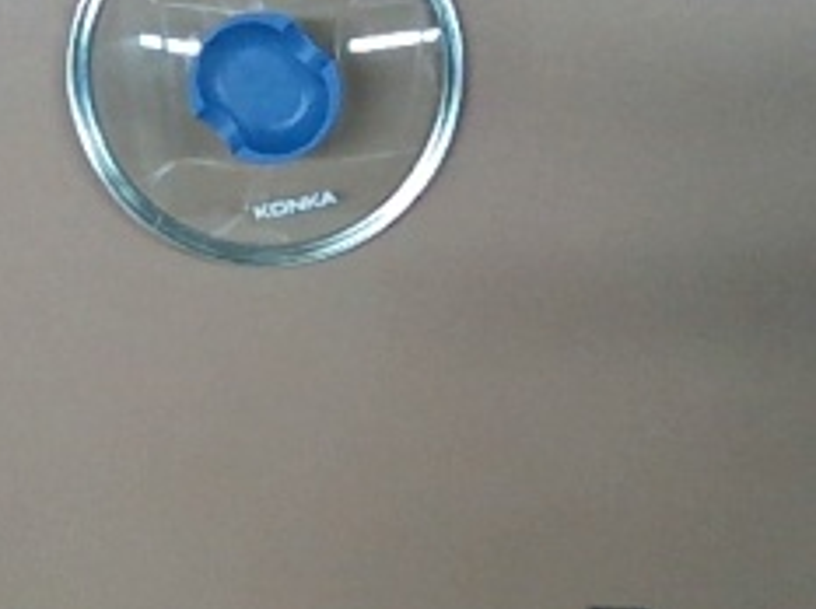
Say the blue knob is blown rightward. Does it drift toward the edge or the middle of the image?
The middle.
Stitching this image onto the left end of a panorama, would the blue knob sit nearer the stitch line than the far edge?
No.
